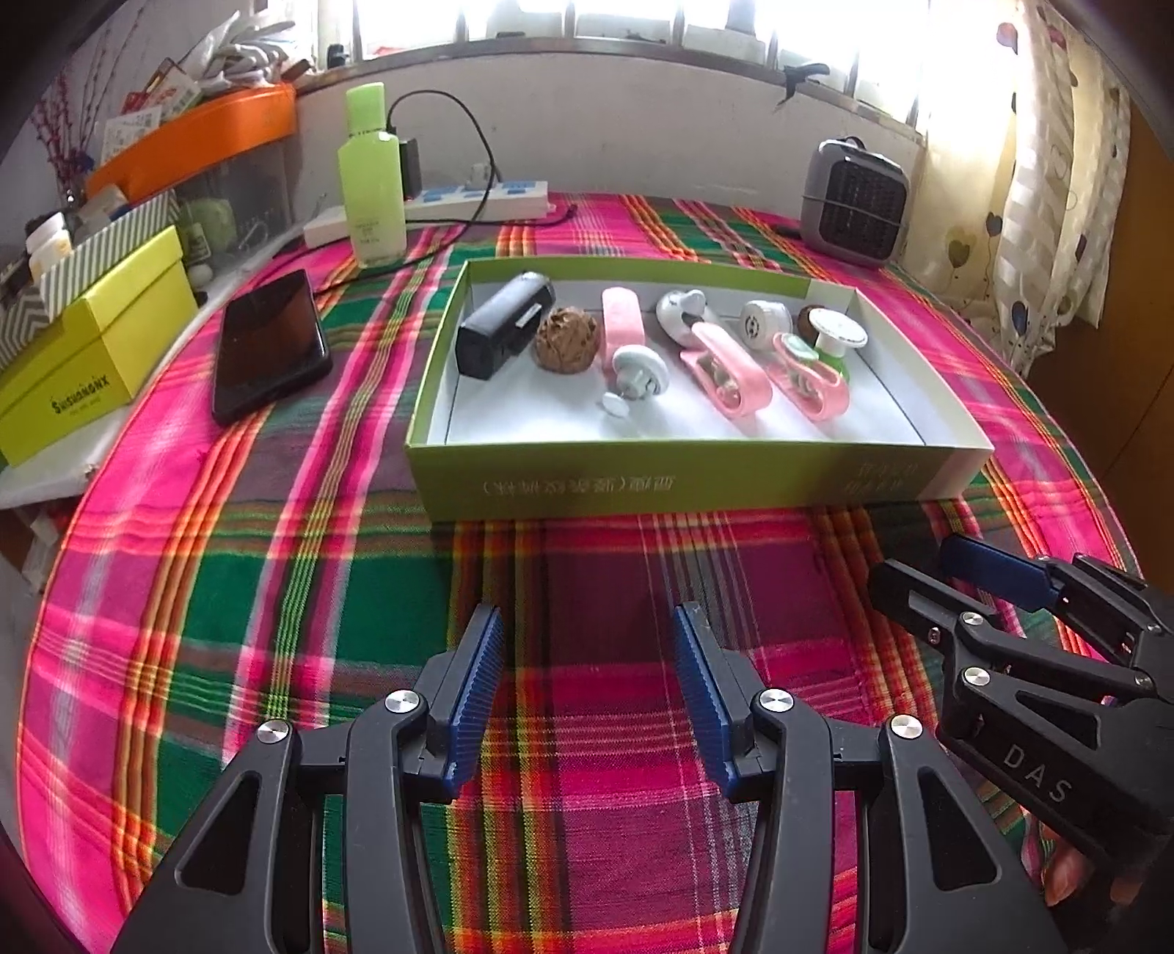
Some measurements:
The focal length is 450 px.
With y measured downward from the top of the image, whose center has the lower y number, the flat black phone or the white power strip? the white power strip
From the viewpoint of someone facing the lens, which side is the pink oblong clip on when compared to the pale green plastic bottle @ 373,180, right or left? left
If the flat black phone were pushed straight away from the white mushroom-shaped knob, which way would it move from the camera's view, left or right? left
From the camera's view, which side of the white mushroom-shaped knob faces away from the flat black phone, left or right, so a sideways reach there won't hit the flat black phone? right
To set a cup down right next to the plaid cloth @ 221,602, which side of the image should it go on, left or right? left
